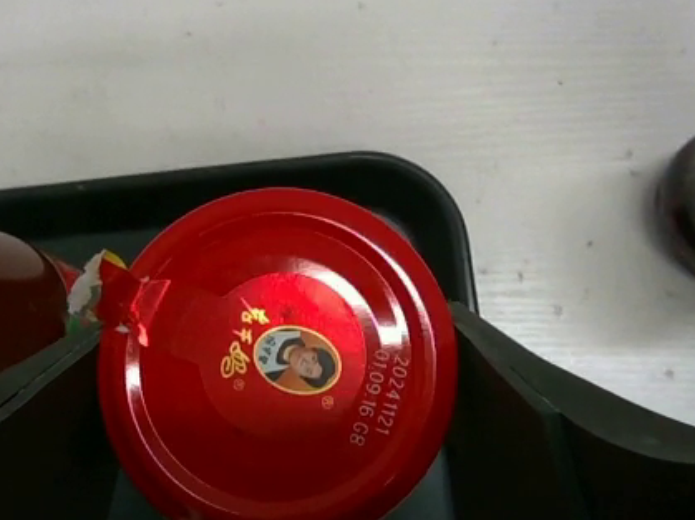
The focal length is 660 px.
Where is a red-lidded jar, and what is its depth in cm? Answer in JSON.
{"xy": [277, 380], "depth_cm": 11.1}
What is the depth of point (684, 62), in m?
0.273
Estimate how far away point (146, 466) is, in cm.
10.7
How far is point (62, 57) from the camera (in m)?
0.300
